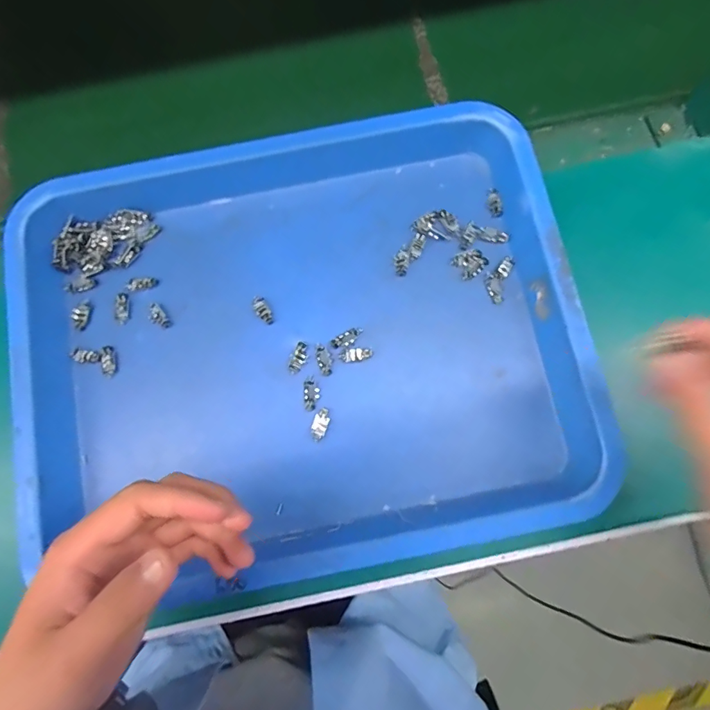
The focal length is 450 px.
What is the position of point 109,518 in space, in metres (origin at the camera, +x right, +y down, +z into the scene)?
(-0.120, 0.080, 0.221)

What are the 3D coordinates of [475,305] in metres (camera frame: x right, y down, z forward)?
(0.102, -0.041, 0.381)

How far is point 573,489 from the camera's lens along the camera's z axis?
32.7 cm

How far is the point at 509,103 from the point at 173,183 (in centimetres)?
37.2

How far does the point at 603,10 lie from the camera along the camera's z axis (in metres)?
0.45

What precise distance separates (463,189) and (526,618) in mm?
1010

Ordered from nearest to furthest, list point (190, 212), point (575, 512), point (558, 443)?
point (575, 512), point (558, 443), point (190, 212)

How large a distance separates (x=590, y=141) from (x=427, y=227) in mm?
179

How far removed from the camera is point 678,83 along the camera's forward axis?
17.45 inches

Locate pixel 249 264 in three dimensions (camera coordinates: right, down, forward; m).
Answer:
(-0.091, -0.078, 0.388)

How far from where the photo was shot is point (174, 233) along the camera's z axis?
1.312 feet

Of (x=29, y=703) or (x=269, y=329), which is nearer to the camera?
(x=29, y=703)

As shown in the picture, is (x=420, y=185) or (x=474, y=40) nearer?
(x=420, y=185)

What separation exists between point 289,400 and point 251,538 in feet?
0.36

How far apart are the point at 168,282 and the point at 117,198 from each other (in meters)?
0.08

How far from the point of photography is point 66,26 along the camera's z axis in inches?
29.99

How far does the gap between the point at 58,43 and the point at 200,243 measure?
68.8 cm

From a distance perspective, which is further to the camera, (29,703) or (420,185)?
(420,185)

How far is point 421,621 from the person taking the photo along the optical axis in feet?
1.59

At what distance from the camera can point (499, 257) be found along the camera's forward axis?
384 millimetres

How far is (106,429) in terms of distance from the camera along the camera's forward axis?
1.226 ft

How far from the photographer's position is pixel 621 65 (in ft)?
1.51

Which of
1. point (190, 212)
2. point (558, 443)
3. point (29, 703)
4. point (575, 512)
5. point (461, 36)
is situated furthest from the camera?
point (461, 36)
